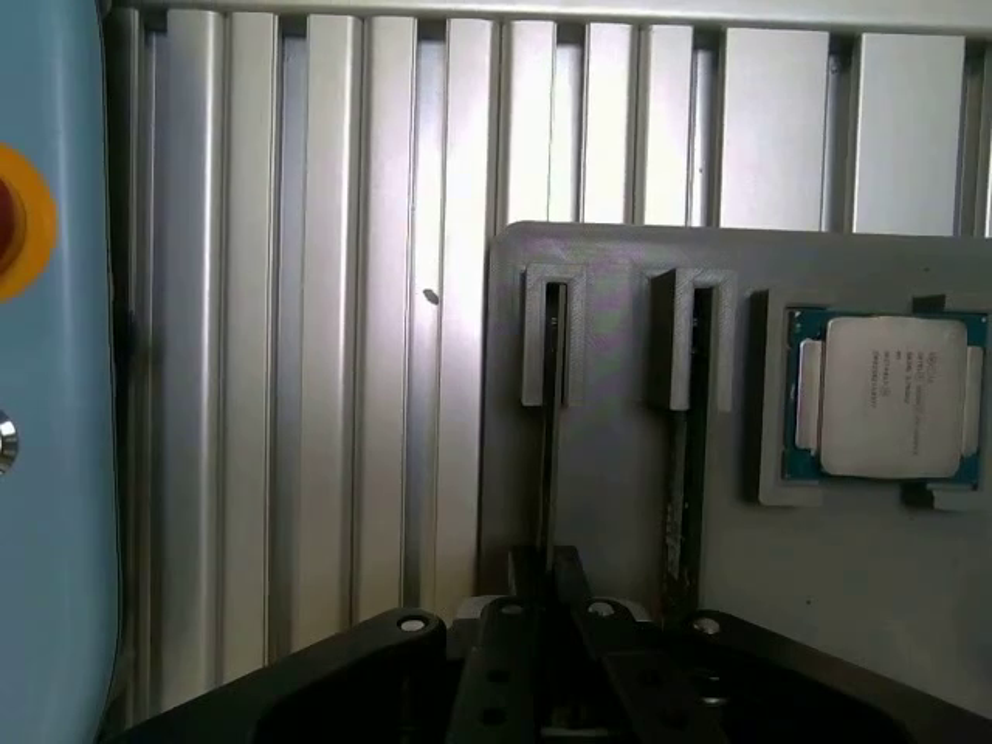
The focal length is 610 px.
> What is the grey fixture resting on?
The grey fixture is resting on a ribbed metal surface.
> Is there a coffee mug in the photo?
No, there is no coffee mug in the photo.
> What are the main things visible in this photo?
Gripper, grey fixture, processor, thin upright boards, ribbed metal surface, blue panel
> Find the true width of the processor chip seen at [882, 394].
Measured across, the processor chip seen at [882, 394] comes to 5.1 centimeters.
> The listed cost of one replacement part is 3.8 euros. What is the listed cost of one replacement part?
The listed cost of one replacement part is 3.8 euros.
